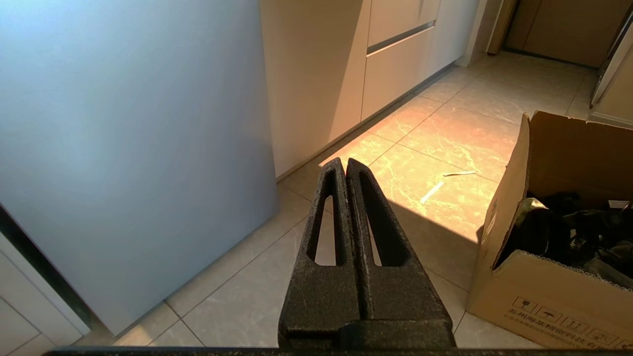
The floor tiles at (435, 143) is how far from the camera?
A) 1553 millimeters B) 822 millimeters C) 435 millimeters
A)
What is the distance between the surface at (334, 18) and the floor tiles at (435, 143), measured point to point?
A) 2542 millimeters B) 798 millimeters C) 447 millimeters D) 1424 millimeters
B)
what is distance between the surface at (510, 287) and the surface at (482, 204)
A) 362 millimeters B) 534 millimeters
B)
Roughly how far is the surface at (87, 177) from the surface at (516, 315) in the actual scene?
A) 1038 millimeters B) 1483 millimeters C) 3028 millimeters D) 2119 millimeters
A)
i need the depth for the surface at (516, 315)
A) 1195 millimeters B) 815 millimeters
B)
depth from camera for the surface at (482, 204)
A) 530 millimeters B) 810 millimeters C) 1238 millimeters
C)
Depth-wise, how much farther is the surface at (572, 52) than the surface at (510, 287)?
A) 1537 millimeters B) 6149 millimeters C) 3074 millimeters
A)
